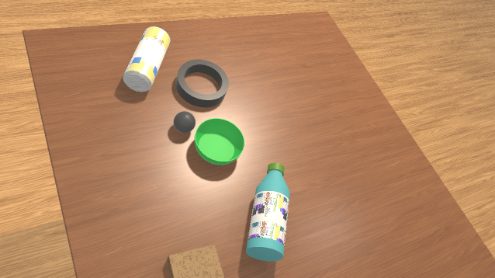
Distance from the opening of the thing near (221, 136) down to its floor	28 millimetres
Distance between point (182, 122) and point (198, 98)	74 millimetres
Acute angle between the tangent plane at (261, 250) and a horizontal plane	89°
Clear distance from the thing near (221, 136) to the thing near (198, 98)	49 millimetres
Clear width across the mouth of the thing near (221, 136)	88 millimetres
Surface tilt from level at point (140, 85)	90°
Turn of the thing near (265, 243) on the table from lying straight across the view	81°
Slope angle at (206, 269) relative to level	0°
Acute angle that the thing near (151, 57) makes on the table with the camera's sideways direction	80°
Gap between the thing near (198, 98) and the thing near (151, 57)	35 millimetres
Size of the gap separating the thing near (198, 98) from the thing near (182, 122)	40 millimetres
